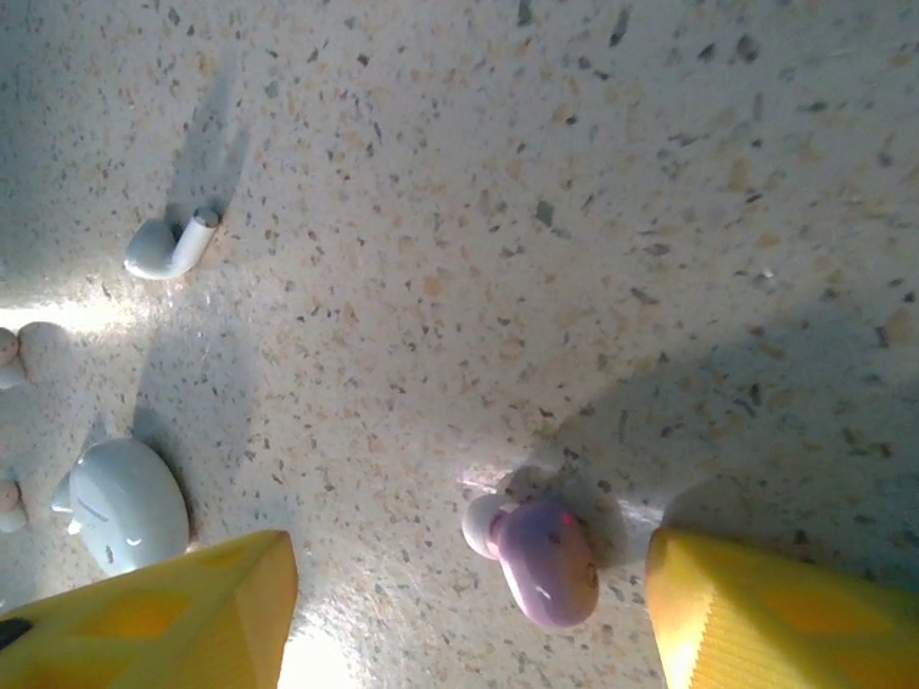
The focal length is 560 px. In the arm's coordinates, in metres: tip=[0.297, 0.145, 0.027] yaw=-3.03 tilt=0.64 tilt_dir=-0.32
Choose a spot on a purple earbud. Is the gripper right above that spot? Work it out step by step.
Purple earbud: pixel (537, 541)
Going straight down, the gripper lands at: (493, 538)
Offset right in the image ≈ 0.008 m
Offset up in the image ≈ 0.003 m
Image right, in the arm's axes = (cos(yaw), sin(yaw)) = (cos(-3.03), sin(-3.03)) = (-0.994, -0.111)
Image up, in the arm's axes = (-sin(yaw), cos(yaw)) = (0.111, -0.994)
Move = offset right × image right + offset up × image up = 0.008 × (-0.994, -0.111) + 0.003 × (0.111, -0.994) = (-0.008, -0.004) m
Target = tip + move = (0.297, 0.145) + (-0.008, -0.004) = (0.289, 0.141) m
Distance to move = √((-0.008)² + (-0.004)²) = 0.009 m
Lined up (within 0.02 m)? 0.009 < 0.02, so yes
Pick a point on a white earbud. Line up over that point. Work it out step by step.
White earbud: pixel (154, 257)
Going straight down, the gripper lands at: (493, 538)
Offset right in the image ≈ -0.104 m
Offset up in the image ≈ 0.049 m
Image right, in the arm's axes = (cos(yaw), sin(yaw)) = (cos(-3.03), sin(-3.03)) = (-0.994, -0.111)
Image up, in the arm's axes = (-sin(yaw), cos(yaw)) = (0.111, -0.994)
Move = offset right × image right + offset up × image up = -0.104 × (-0.994, -0.111) + 0.049 × (0.111, -0.994) = (0.109, -0.037) m
Target = tip + move = (0.297, 0.145) + (0.109, -0.037) = (0.406, 0.108) m
Distance to move = √(0.109² + (-0.037)²) = 0.115 m
Lined up before moving (within 0.02 m)? 0.115 ≥ 0.02, so no
